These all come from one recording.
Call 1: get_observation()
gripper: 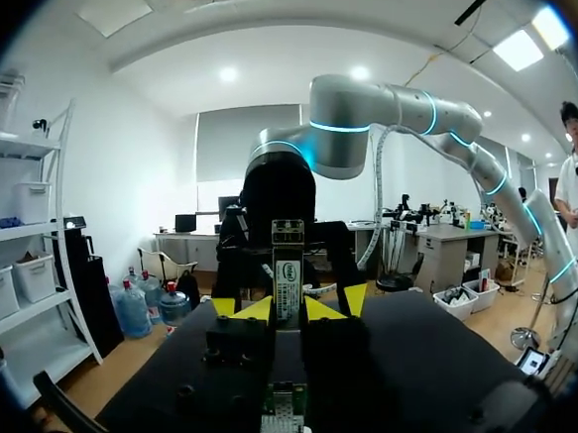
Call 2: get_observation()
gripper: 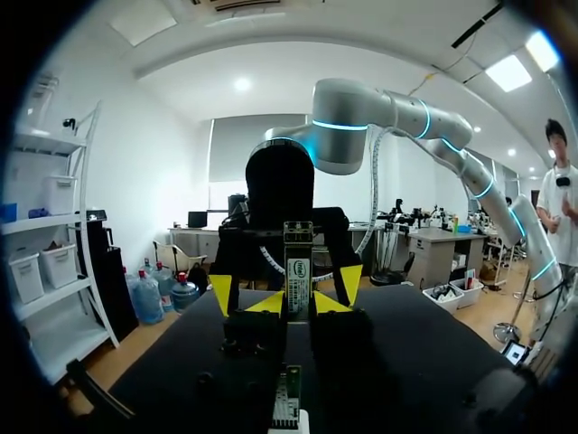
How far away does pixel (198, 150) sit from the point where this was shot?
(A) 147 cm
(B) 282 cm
(B) 282 cm
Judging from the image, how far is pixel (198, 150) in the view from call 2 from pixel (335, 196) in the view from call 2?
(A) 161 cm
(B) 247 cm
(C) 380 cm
(B) 247 cm
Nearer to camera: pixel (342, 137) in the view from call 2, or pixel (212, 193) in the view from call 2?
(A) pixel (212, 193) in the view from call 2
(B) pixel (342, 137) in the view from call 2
(B) pixel (342, 137) in the view from call 2
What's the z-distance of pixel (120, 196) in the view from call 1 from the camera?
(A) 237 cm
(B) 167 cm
(B) 167 cm
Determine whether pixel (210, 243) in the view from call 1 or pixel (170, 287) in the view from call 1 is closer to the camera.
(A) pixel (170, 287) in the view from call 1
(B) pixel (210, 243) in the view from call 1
(A) pixel (170, 287) in the view from call 1
